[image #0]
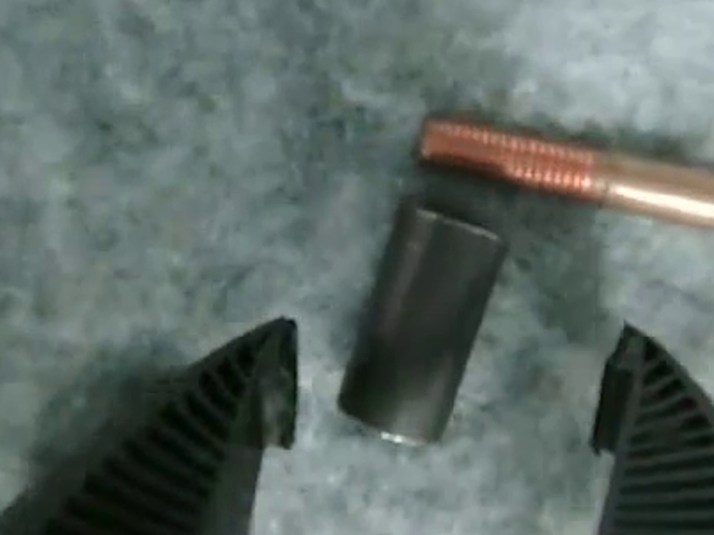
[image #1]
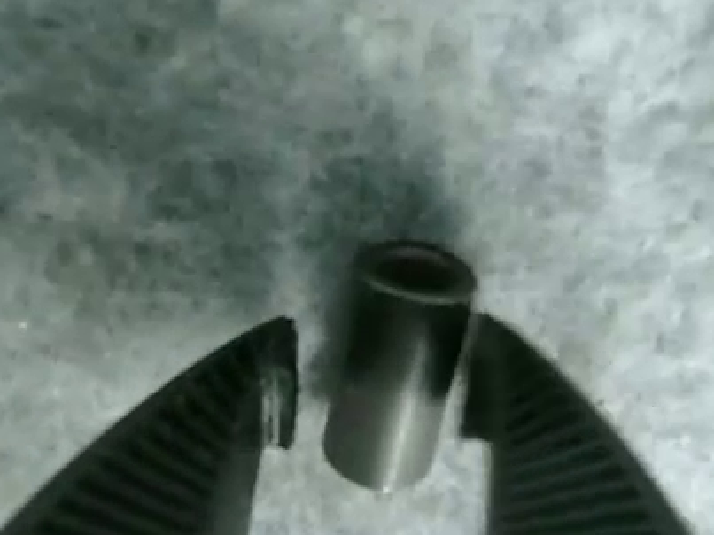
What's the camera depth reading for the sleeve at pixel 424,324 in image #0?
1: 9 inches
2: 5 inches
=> 2: 5 inches
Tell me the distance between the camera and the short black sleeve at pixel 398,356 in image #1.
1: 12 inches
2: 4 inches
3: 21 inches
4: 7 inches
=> 2: 4 inches
